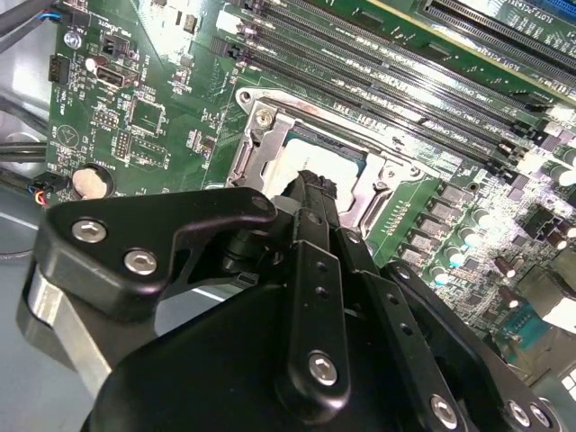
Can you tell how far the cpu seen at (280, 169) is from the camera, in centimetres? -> around 18.3 centimetres
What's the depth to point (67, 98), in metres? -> around 0.185 metres
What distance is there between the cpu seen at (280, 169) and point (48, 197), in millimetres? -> around 144 millimetres
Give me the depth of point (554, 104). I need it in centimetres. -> around 14.2 centimetres
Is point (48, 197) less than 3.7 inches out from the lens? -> no
